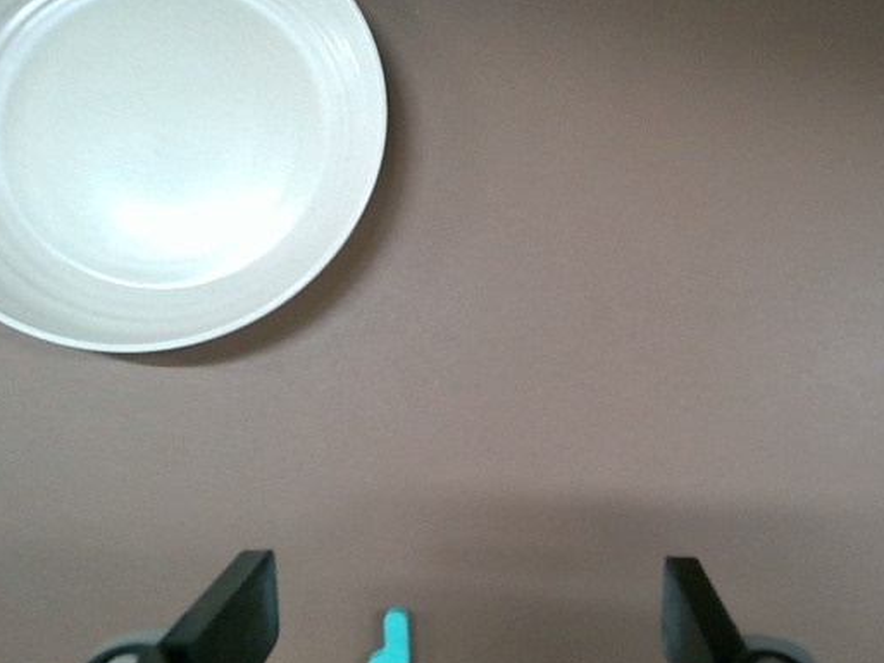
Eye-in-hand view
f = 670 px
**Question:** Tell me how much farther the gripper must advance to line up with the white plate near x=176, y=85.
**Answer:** Approx. 15 cm

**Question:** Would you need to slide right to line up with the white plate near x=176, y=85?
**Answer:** No

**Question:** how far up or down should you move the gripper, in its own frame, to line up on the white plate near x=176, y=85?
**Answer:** Up 15 cm

